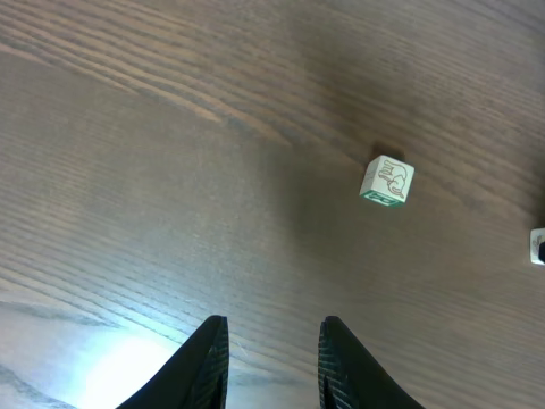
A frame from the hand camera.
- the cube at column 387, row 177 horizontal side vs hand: right
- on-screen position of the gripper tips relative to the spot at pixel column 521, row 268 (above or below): below
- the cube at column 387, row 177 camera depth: 0.291 m
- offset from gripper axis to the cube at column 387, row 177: right 0.092 m / down 0.037 m
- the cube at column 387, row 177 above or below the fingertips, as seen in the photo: above
